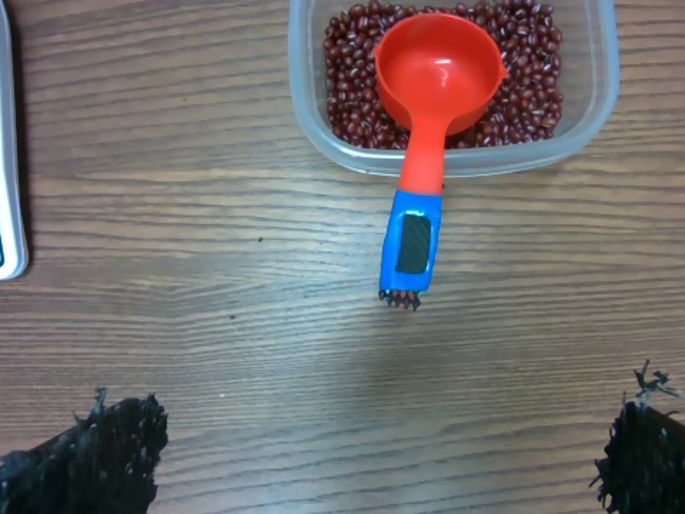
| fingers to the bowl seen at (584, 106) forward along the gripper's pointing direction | 175 millimetres. |
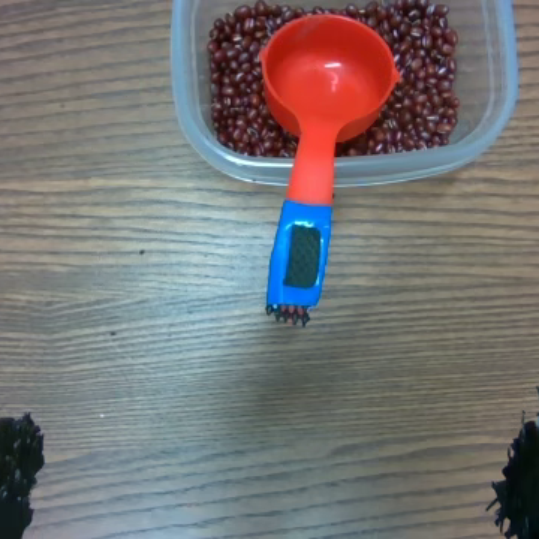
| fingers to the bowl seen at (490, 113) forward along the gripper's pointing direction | 167 millimetres. |
